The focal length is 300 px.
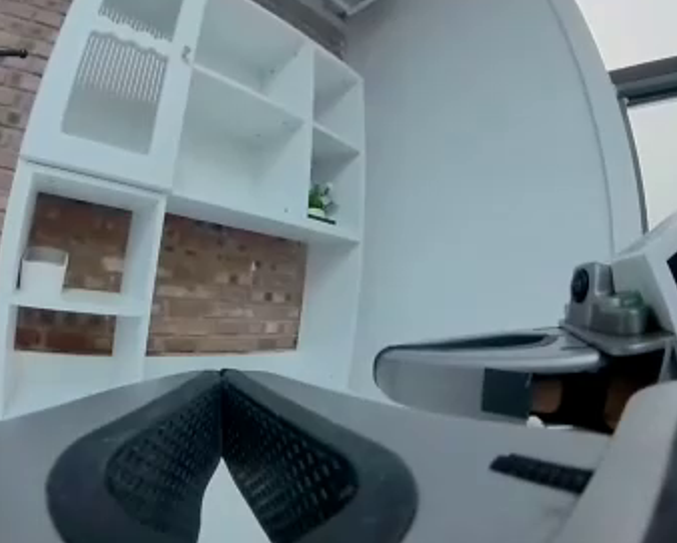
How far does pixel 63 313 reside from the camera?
0.595 metres

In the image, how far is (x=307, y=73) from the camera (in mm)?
897

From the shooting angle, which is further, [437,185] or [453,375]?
[437,185]

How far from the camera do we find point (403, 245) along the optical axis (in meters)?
1.407

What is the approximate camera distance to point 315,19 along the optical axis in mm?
1405

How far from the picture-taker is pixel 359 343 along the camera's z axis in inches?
58.68

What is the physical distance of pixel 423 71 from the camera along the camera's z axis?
134.8cm

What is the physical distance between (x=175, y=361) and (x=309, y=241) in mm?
666

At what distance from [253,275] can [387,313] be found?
63.6 cm

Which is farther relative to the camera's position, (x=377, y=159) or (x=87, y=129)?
(x=377, y=159)

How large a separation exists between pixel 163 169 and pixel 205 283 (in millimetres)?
526

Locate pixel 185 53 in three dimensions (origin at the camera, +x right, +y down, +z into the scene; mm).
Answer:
(-315, -507, 520)

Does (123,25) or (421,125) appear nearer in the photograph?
(123,25)

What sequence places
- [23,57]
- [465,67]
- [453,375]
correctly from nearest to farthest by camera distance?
[453,375] < [23,57] < [465,67]

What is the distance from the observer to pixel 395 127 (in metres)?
1.447

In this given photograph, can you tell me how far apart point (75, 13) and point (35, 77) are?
0.347 m

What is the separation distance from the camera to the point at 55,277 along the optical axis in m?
0.422

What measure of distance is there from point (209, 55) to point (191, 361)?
1073 mm

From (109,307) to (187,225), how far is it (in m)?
0.478

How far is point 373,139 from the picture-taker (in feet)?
4.976

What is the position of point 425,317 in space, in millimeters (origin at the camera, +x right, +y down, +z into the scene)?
(360, 189, 1330)

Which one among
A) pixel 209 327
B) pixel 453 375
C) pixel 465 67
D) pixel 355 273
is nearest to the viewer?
pixel 453 375

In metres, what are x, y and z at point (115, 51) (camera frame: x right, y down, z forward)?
(-0.422, -0.458, 0.398)
